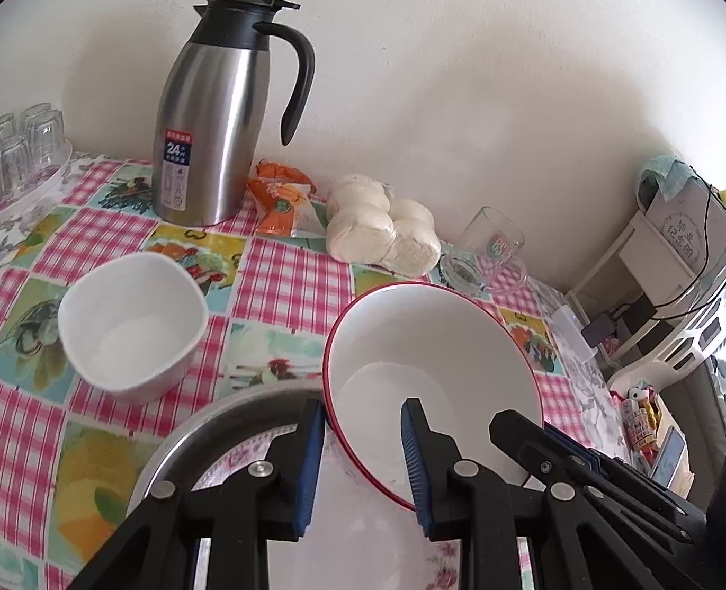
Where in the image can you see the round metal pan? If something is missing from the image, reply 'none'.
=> (194,427)
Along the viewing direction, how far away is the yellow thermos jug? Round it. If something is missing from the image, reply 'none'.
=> none
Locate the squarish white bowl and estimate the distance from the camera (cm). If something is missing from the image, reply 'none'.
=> (133,327), 23 cm
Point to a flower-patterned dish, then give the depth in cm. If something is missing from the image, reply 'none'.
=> (352,560), 16 cm
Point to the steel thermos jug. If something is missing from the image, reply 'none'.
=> (215,125)
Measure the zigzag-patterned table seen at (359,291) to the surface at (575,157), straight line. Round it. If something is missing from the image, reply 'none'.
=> none
